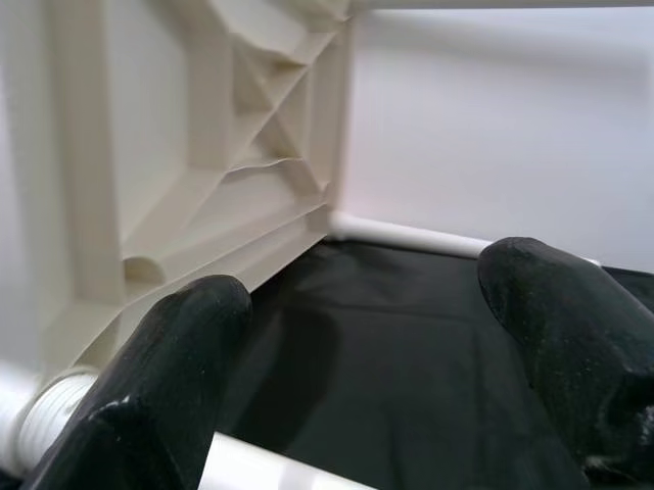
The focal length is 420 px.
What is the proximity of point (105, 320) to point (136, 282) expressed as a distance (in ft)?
0.091

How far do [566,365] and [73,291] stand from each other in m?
0.212

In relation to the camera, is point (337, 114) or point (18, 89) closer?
point (18, 89)

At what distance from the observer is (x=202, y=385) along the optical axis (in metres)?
0.073

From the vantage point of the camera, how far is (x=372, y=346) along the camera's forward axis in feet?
1.201

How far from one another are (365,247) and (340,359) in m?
0.298

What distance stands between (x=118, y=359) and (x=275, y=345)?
0.282m

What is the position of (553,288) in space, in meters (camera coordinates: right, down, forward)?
(0.040, 0.008, 0.073)

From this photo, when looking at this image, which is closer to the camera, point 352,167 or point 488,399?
point 488,399

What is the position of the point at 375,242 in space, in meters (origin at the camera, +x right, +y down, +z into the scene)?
(0.072, 0.002, 0.618)

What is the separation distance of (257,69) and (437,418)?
11.28 inches

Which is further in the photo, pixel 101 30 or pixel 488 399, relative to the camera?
pixel 488 399

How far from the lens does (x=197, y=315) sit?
76mm

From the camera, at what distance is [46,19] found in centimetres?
16.3

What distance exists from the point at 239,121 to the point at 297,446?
0.761ft

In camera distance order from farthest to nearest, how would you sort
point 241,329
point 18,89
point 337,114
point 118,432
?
point 337,114 → point 18,89 → point 241,329 → point 118,432

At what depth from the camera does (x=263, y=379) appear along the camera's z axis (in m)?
0.285

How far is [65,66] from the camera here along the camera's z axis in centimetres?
17.3

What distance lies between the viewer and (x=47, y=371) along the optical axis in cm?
19.3

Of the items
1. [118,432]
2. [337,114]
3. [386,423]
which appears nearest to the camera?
[118,432]

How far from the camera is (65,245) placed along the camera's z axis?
0.192m

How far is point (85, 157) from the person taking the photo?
19.0 centimetres

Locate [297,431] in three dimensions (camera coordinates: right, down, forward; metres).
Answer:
(-0.017, 0.110, 0.238)
